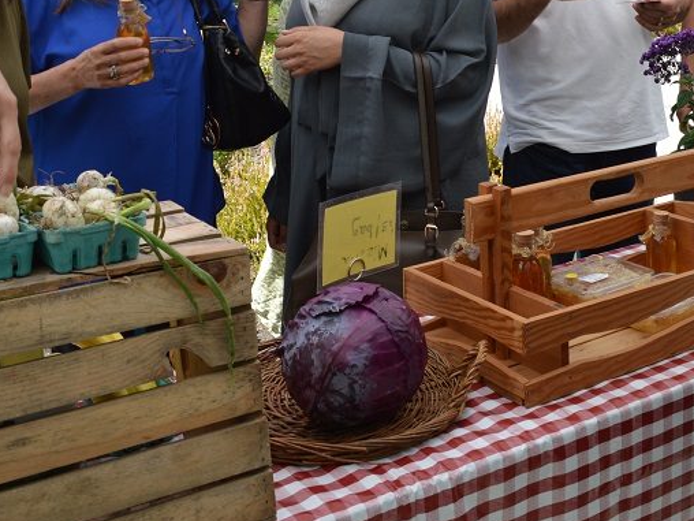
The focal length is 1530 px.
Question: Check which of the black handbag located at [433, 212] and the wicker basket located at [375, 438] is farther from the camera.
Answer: I'd go with the black handbag.

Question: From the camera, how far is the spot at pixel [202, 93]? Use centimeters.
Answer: That's 295.6cm.

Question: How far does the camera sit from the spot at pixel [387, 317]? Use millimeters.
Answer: The depth is 2006mm.

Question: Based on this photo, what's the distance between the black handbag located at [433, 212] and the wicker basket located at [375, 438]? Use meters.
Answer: It comes to 0.809m.

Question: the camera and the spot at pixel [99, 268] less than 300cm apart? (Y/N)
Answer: Y

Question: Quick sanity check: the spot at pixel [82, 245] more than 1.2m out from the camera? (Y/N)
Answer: Y

